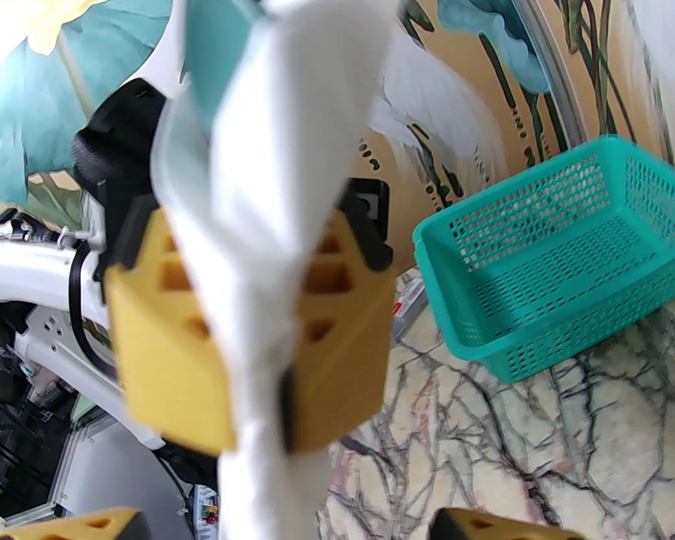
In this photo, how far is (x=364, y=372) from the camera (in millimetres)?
79

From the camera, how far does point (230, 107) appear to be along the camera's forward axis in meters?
0.061

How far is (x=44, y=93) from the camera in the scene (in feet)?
1.617

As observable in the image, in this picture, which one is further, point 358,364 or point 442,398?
point 442,398

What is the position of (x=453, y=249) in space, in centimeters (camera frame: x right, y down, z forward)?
(15.6, -2.8, 55.8)

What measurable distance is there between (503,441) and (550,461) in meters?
0.059

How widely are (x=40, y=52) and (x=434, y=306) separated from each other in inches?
26.33

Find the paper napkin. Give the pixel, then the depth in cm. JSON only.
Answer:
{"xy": [288, 123], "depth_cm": 5.8}

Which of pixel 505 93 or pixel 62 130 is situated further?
pixel 505 93

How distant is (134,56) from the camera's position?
511 mm

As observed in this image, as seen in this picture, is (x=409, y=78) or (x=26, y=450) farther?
(x=26, y=450)

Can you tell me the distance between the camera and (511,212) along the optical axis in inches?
21.17

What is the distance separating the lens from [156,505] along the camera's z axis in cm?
51.6

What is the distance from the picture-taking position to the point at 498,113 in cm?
66.2

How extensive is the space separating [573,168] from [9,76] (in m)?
0.855

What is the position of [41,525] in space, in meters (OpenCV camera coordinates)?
(-0.059, 0.052, 0.058)

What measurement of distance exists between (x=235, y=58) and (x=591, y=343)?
1.456 feet

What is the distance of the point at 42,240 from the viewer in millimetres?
258
